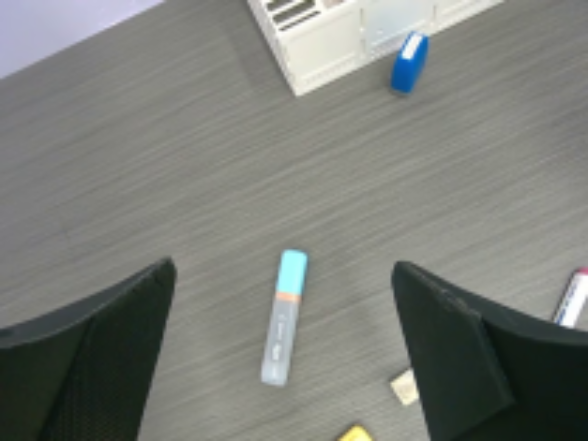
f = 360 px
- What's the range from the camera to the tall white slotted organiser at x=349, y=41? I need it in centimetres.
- Approx. 36.3cm.
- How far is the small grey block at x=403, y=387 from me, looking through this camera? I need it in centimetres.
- Approx. 28.8cm.
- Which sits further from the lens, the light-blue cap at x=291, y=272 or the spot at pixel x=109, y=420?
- The light-blue cap at x=291, y=272.
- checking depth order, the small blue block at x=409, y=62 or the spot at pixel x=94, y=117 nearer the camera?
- The small blue block at x=409, y=62.
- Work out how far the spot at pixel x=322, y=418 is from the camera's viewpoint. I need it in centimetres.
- Approx. 30.3cm.
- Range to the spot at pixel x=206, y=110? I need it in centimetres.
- Approx. 42.6cm.
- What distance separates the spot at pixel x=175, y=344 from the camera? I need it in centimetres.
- Approx. 34.7cm.
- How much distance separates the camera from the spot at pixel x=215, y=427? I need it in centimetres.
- Approx. 31.7cm.
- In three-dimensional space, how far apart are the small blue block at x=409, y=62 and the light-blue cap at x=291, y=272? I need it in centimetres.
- Approx. 22.5cm.
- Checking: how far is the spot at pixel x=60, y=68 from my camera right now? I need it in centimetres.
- Approx. 49.8cm.
